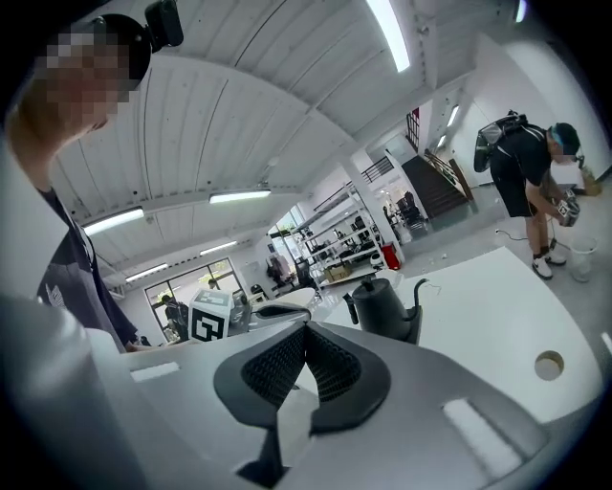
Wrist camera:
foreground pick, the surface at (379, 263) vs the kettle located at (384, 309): kettle located at (384, 309)
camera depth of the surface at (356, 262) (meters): 3.62
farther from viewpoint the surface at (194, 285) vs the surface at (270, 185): surface at (194, 285)
